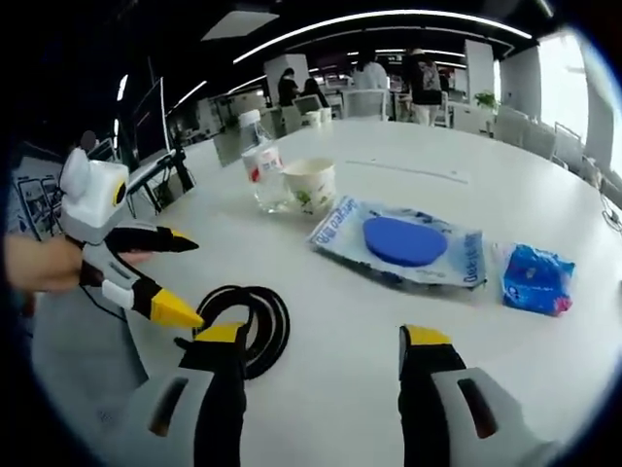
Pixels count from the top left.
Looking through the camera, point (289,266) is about 0.250 meters away.
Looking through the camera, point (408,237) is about 0.236 meters away.
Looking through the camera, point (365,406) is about 0.118 meters away.
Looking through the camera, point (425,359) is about 0.068 meters away.
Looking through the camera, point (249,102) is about 4.395 meters away.
